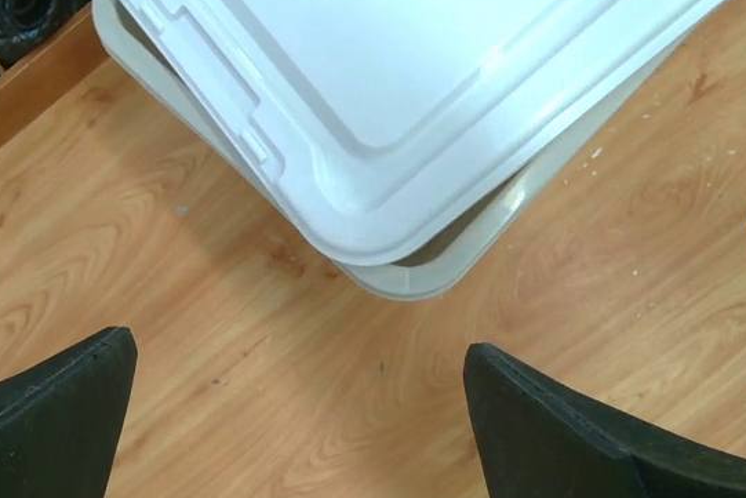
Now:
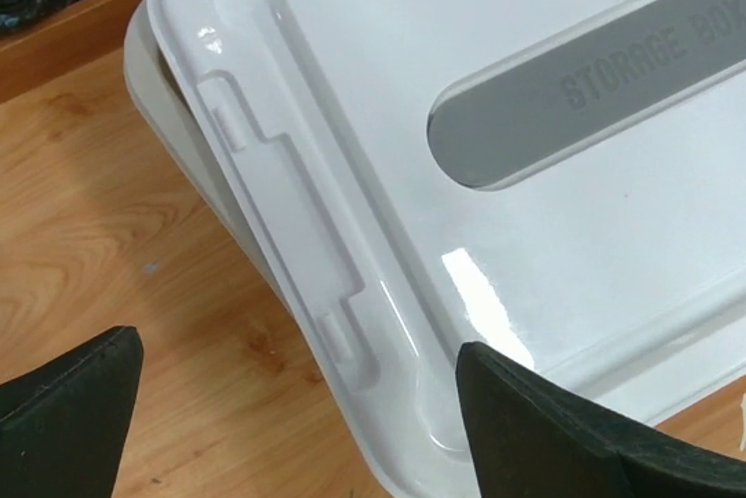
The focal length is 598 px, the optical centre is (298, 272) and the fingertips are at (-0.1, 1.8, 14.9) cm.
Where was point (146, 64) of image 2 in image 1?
[111, 17]
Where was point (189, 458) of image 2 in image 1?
[239, 359]
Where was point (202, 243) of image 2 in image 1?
[219, 181]
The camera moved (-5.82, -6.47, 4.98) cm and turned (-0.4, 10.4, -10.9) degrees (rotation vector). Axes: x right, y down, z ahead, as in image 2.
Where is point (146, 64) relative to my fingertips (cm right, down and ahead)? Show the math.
Same point in image 1: (111, 17)
Lens distortion: small
Without the rotation = (111, 17) rotated by (0.4, -10.4, 10.9) degrees = (41, -50)
Shift in y = -50 - 64 = -114 px
Pixels from centre = -50 - 272 = -322 px
Depth = (focal length · move down - pixels from centre · move ahead) / shift = (598 · (-6.47) - (-322) · 4.98) / (-114) = (-3869.06 - (-1603.56)) / (-114) = -2265.5 / (-114) = 19.9 cm
Right of the camera = (x - centre x) · depth / focal length = (146 - 298) · 19.9 / 598 = -5.1 cm
Down from the camera = (y - centre y) · depth / focal length = (64 - 272) · 19.9 / 598 = -6.9 cm
Offset = (right, down, depth) - fingertips = (-5.1, -6.9, 19.9) - (-0.1, 1.8, 14.9) = (-5.0, -8.7, 5.0) cm
If I closed now, would that point be between the fingertips? no
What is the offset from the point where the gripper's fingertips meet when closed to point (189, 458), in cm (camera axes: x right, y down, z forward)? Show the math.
Same point in image 1: (239, 359)
Lens distortion: small
Without the rotation = (239, 359) rotated by (0.4, -10.4, 10.9) degrees = (111, 334)
Shift in y = 334 - 458 = -124 px
Pixels from centre = 334 - 272 = 62 px
Depth = (focal length · move down - pixels from centre · move ahead) / shift = (598 · (-6.47) - 62 · 4.98) / (-124) = (-3869.06 - 308.76) / (-124) = -4177.82 / (-124) = 33.7 cm
Right of the camera = (x - centre x) · depth / focal length = (189 - 298) · 33.7 / 598 = -6.1 cm
Down from the camera = (y - centre y) · depth / focal length = (458 - 272) · 33.7 / 598 = 10.5 cm
Offset = (right, down, depth) - fingertips = (-6.1, 10.5, 33.7) - (-0.1, 1.8, 14.9) = (-6.0, 8.7, 18.8) cm
If I closed now, would that point be between the fingertips? no
